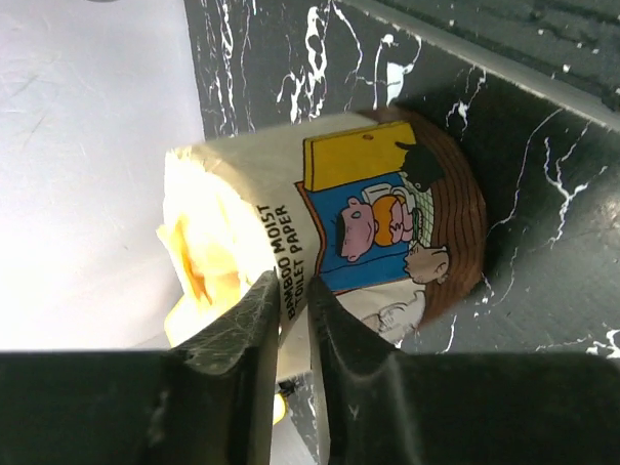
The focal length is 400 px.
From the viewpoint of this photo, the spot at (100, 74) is 48.2cm away.
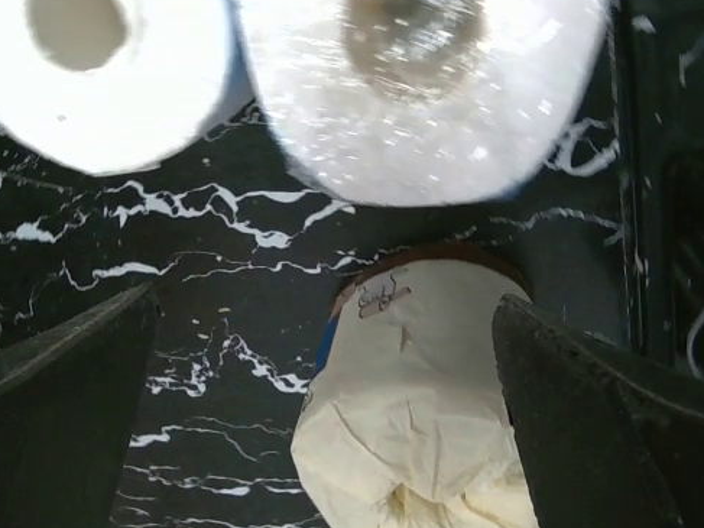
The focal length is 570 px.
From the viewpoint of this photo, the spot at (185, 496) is 45.4cm away.
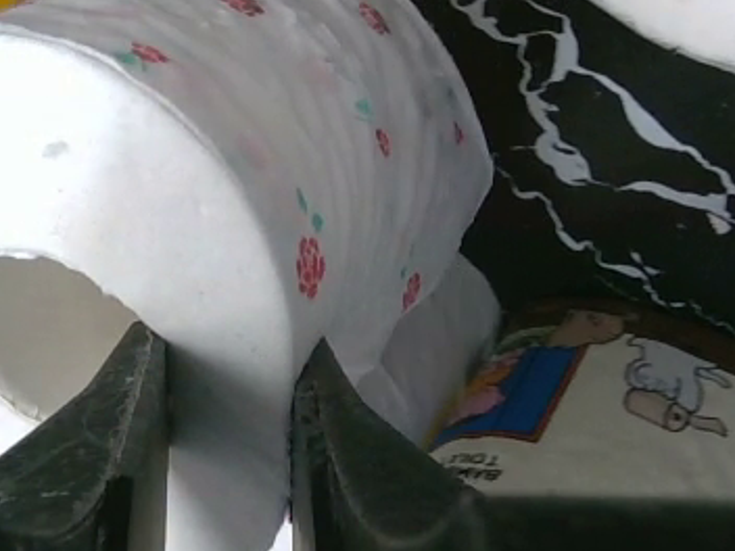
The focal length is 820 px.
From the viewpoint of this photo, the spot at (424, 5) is 27.0cm away.
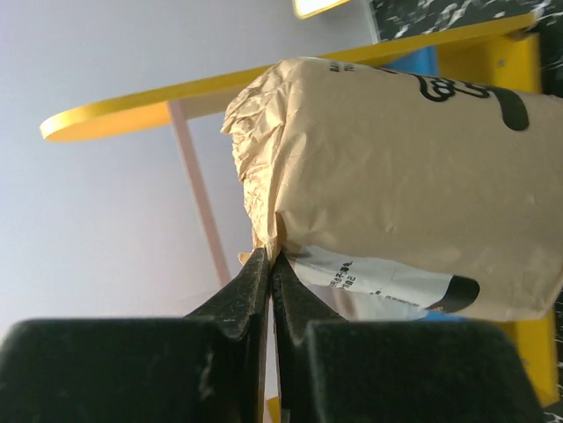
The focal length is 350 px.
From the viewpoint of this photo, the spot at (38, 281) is 60.6cm away.
